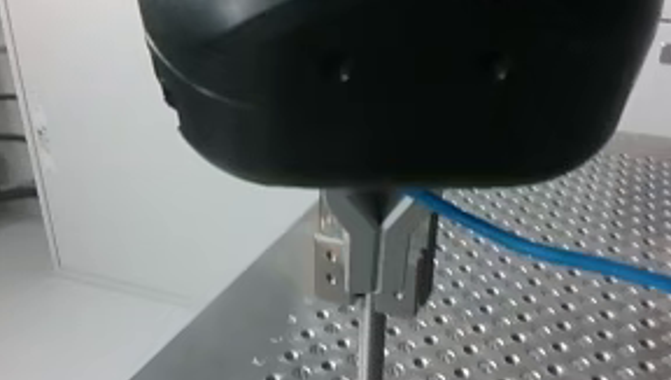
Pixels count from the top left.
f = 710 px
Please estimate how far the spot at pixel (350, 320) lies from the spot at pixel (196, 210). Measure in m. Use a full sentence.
The distance of the spot at pixel (350, 320) from the spot at pixel (196, 210) is about 1.163 m.
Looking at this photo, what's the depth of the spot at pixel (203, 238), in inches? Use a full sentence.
The z-distance from the camera to the spot at pixel (203, 238) is 59.7 in.
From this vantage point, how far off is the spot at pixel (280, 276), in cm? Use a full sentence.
From the viewpoint of this photo, the spot at pixel (280, 276) is 41.4 cm away.
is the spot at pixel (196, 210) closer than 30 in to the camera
No
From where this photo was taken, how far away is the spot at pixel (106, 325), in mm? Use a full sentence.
In this image, the depth of the spot at pixel (106, 325) is roughly 1527 mm.
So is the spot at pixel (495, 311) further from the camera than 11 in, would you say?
Yes
